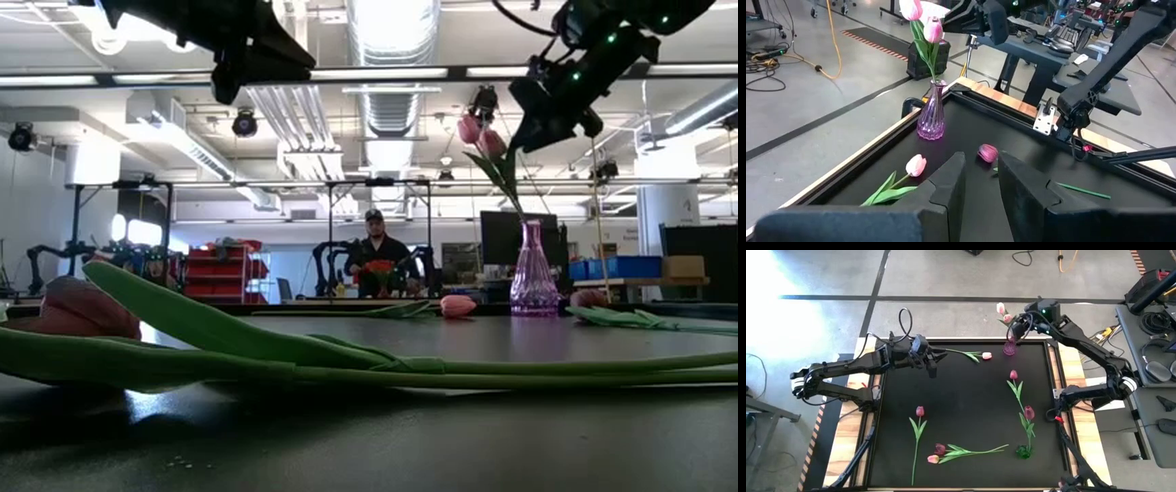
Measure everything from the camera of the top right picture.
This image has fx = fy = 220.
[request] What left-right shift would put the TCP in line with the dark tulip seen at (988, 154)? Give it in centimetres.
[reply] 4.8 centimetres right.
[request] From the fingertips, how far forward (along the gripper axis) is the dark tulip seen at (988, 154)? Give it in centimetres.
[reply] 35.3 centimetres.
